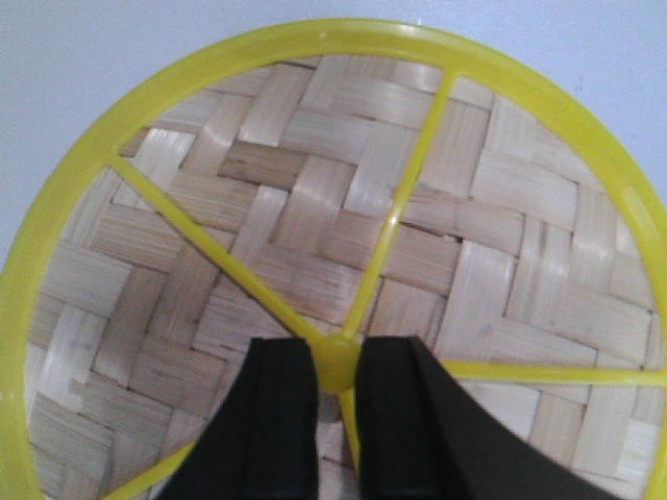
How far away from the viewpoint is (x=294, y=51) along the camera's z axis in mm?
172

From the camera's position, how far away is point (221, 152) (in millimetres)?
161

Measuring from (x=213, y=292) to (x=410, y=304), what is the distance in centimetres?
5.6

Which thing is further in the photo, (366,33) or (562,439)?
(366,33)

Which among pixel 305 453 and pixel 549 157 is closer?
pixel 305 453

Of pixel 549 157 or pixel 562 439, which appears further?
pixel 549 157

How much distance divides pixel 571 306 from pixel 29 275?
6.33 inches

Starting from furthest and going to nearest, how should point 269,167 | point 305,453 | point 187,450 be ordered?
point 269,167, point 187,450, point 305,453

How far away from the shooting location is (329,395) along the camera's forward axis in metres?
0.132

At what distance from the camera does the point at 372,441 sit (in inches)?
3.36

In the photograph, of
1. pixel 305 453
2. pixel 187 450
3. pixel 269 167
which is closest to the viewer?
pixel 305 453

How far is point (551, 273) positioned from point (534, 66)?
7.83 inches

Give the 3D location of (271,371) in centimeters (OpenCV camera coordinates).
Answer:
(-1.1, 2.6, 9.9)

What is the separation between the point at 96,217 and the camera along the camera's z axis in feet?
0.520

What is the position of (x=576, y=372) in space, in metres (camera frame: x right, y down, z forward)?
(0.068, 0.037, 0.144)

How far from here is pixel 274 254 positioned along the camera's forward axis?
0.148 m

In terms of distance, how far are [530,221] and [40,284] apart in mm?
149

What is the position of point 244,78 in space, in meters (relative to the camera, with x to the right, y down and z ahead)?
(-0.029, -0.053, 0.171)

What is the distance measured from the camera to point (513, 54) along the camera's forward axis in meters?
0.307

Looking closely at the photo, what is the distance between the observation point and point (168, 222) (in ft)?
0.506

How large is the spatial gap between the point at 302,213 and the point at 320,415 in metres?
0.056

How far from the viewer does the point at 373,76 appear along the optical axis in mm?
169
